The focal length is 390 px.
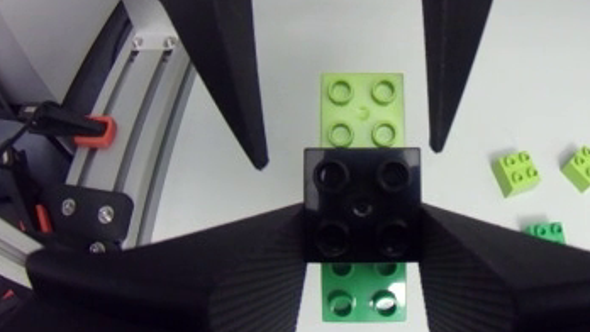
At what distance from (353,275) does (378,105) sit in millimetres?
63

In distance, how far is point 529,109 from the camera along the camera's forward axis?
334 millimetres

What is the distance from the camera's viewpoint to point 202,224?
0.31 meters

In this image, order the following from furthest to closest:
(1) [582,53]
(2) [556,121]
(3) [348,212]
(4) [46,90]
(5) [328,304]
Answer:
1. (4) [46,90]
2. (1) [582,53]
3. (2) [556,121]
4. (5) [328,304]
5. (3) [348,212]

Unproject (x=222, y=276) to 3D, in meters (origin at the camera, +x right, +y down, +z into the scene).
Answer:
(-0.010, 0.015, 0.049)

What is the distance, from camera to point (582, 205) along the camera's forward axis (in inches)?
10.95

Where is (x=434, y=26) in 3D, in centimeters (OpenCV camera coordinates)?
(4.4, -4.4, 11.1)

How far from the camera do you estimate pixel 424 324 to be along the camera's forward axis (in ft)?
0.83

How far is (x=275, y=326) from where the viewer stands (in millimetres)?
76

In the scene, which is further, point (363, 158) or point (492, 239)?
point (363, 158)

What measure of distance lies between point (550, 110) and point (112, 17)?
177.0 cm

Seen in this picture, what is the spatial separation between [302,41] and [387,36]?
94 mm

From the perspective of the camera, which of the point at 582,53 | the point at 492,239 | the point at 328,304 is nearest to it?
the point at 492,239

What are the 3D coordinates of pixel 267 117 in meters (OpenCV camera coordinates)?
(-0.026, -0.044, 0.356)

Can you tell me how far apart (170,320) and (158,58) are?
35.5cm

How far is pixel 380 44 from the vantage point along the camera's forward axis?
0.39 meters

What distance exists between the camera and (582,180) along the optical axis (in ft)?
0.91

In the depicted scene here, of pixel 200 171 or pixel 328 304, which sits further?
pixel 200 171

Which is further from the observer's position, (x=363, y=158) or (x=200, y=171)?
(x=200, y=171)

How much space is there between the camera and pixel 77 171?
0.972 ft

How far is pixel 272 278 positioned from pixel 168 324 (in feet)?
0.12

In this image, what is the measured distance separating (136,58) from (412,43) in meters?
0.29

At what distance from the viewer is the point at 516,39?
1.254ft
